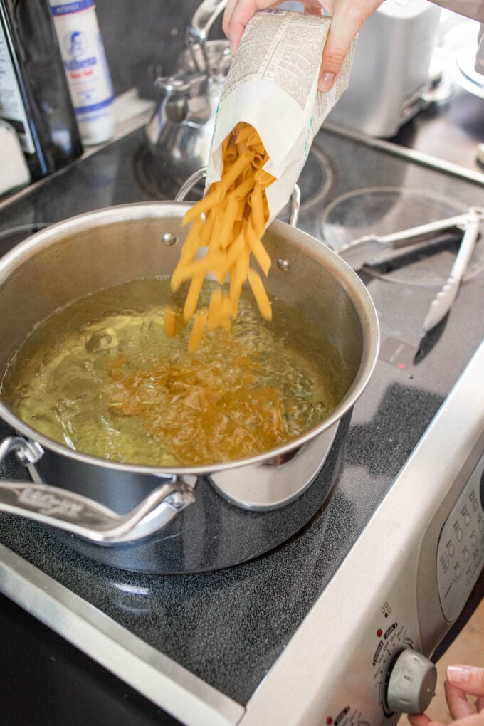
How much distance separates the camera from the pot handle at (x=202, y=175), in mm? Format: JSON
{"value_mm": 893}
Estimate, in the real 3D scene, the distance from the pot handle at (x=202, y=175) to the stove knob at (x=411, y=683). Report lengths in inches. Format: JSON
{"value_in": 17.8}
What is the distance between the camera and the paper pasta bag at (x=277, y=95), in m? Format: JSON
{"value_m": 0.767}
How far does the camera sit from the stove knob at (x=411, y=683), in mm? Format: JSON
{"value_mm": 741}
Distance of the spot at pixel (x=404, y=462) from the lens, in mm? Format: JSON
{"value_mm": 856}
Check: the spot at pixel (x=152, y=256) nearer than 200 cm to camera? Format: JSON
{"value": true}
